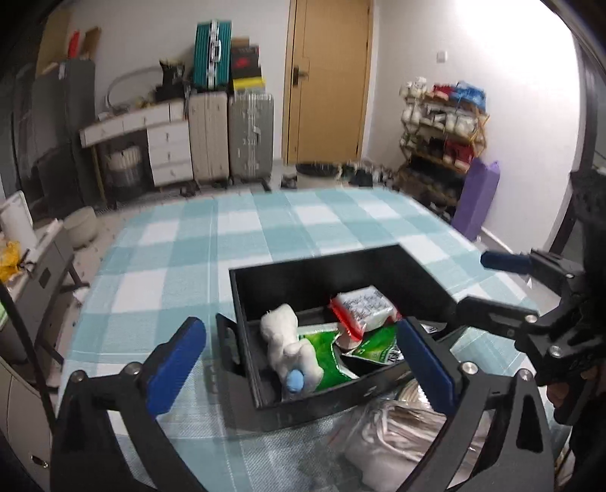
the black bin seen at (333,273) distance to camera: 22.5 cm
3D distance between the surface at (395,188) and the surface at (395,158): 44.1 cm
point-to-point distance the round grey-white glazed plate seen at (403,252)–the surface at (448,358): not in the image
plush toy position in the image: (289,348)
